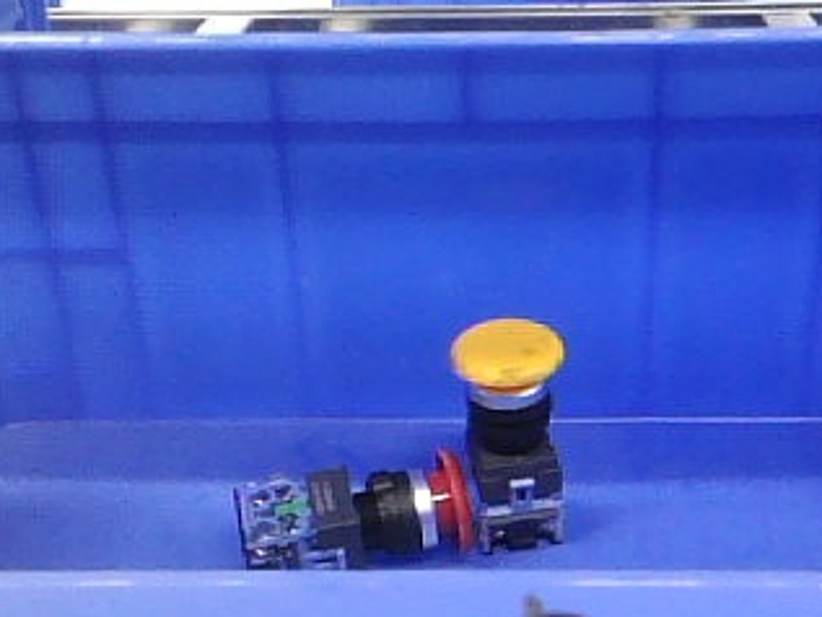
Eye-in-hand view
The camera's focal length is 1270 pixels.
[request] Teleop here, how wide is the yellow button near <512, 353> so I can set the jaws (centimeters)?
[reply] About 3.7 centimeters
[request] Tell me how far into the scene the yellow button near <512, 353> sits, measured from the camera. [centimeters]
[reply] About 42.0 centimeters
